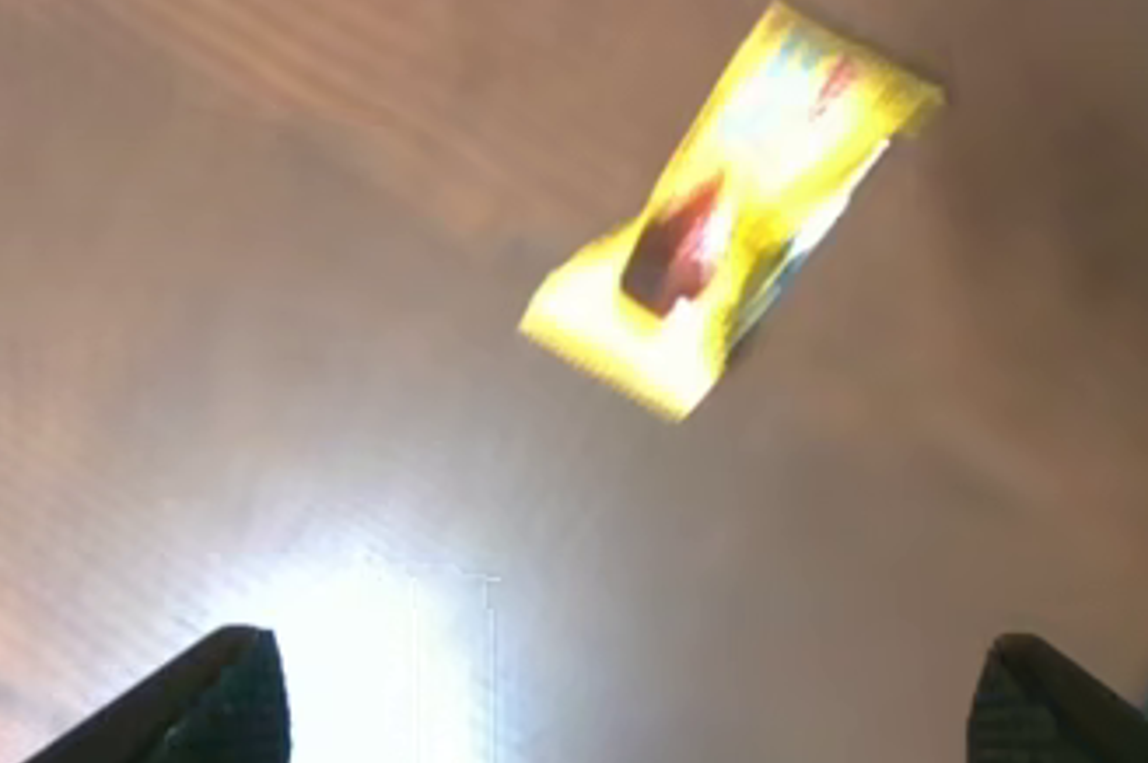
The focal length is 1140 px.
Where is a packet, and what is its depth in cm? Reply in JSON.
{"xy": [649, 306], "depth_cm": 30.9}
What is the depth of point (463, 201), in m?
0.342
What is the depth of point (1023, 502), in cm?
32.2
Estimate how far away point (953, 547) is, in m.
0.322
